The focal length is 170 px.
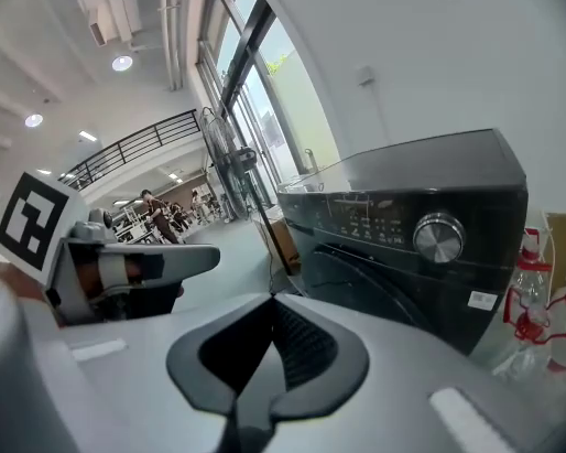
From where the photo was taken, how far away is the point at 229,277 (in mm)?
1819

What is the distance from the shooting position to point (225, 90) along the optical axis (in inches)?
88.49

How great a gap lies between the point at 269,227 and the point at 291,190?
0.724 m

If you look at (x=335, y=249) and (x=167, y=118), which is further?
(x=167, y=118)

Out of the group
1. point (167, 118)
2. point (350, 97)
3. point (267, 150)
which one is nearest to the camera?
point (350, 97)

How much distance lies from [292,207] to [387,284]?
32.1 cm

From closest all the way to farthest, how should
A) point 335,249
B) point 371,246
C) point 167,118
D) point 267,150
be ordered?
point 371,246, point 335,249, point 267,150, point 167,118

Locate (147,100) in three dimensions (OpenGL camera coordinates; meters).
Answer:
(-3.503, 3.183, -2.798)

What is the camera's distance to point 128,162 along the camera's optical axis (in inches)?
119.73

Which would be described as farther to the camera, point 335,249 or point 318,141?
point 318,141

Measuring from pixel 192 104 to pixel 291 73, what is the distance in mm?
3732

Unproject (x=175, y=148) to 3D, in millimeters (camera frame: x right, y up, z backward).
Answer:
(-2777, 1990, -3537)

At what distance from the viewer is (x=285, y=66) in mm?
1270

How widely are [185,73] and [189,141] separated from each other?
1.838m

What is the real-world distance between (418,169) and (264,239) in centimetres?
167.2

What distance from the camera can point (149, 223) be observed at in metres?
3.086

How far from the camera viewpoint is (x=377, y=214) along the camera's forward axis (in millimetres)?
245

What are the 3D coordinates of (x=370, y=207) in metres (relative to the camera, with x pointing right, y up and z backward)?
(0.140, 0.028, -0.251)

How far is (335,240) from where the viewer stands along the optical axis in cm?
38.1

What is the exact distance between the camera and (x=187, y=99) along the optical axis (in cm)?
331.9

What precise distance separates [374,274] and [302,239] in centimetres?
27.5

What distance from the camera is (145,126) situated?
9.884 ft

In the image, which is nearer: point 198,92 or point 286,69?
point 286,69
